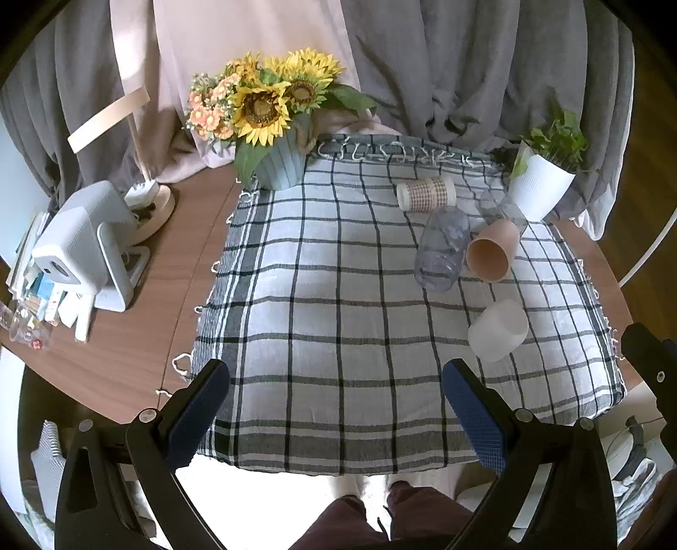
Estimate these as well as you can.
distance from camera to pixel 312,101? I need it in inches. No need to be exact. It's about 12 in away.
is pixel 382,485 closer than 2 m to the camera Yes.
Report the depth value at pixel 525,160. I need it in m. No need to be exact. Depth: 0.37 m.
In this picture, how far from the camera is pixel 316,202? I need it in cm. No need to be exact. Depth: 46 cm.
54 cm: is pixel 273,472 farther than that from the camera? No.
